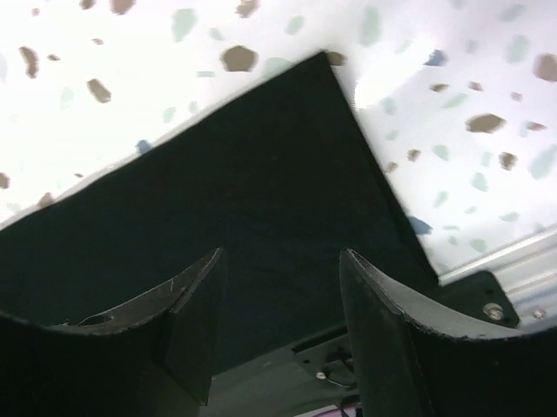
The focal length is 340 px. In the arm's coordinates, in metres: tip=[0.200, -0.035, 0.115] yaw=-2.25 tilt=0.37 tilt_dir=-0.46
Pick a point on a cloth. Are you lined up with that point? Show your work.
Cloth: at (262, 174)
Where the gripper would land: (296, 167)
Error right in the image ≈ -0.023 m
Error up in the image ≈ -0.006 m
Image right, in the arm's axes = (cos(yaw), sin(yaw)) = (cos(-2.25), sin(-2.25)) = (-0.628, -0.778)
Image up, in the arm's axes = (-sin(yaw), cos(yaw)) = (0.778, -0.628)
Move = error right × image right + error up × image up = -0.023 × (-0.628, -0.778) + (-0.006) × (0.778, -0.628) = (0.010, 0.022) m
New position = tip + move = (0.200, -0.035) + (0.010, 0.022) = (0.210, -0.013) m
Distance to move = √(0.010² + 0.022²) = 0.024 m
Lined up (within 0.02 m)? 0.024 ≥ 0.02, so no
